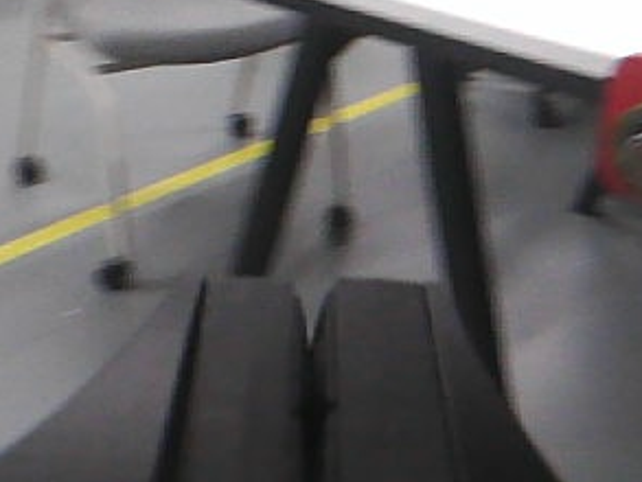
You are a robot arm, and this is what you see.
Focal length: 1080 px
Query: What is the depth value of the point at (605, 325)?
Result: Roughly 5.9 feet.
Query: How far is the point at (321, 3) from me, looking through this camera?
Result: Roughly 3.6 feet.
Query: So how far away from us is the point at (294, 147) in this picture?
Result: Roughly 4.3 feet.
